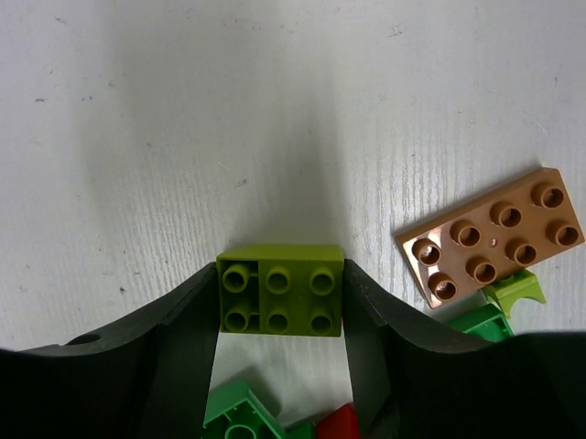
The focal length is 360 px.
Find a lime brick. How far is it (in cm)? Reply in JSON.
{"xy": [281, 289], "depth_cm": 13.1}
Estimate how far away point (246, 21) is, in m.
0.134
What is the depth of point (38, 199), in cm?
15.3
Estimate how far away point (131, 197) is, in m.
0.150
